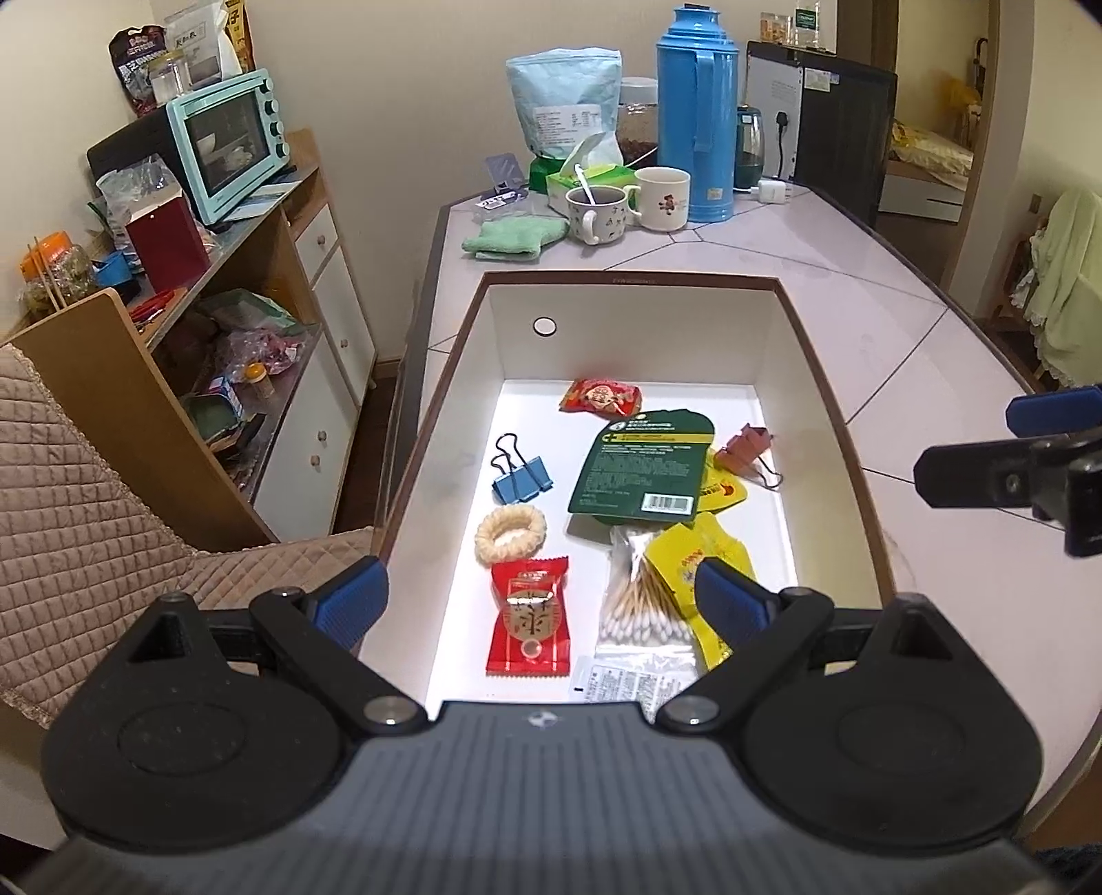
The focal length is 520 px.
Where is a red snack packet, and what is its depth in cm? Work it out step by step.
Pixel: (601, 398)
Edges: (566, 392), (640, 404)
Apparent size = sqrt((640 - 566)**2 + (404 - 392)**2) = 75 px
Real size ~ 6.7 cm
Distance from the camera = focal length * real size / apparent size = 520 * 6.7 / 75 = 46.5 cm
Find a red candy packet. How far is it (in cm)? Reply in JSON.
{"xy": [529, 620], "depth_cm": 30.3}
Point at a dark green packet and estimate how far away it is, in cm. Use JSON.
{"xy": [641, 462], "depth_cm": 35.8}
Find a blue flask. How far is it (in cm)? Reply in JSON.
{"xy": [696, 114], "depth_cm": 61.0}
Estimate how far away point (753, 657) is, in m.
0.071
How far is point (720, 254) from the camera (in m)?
0.652
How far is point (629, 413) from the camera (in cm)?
43.1
